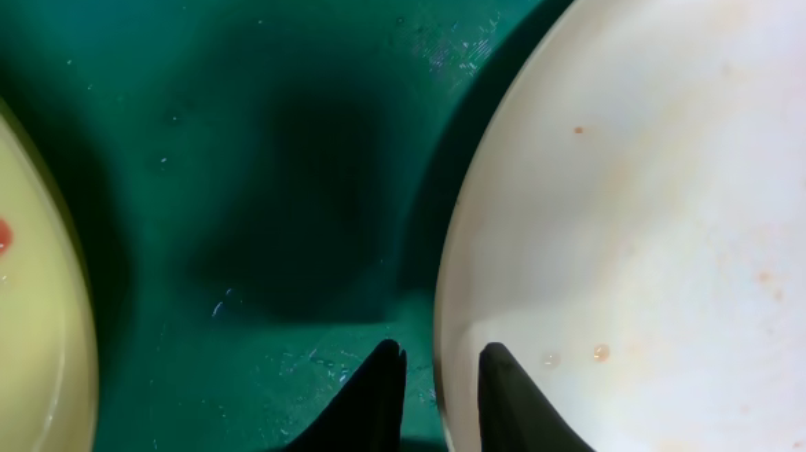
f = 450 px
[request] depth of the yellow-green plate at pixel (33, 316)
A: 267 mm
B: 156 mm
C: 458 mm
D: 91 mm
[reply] D
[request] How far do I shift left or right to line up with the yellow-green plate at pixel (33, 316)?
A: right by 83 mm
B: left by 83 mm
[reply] B
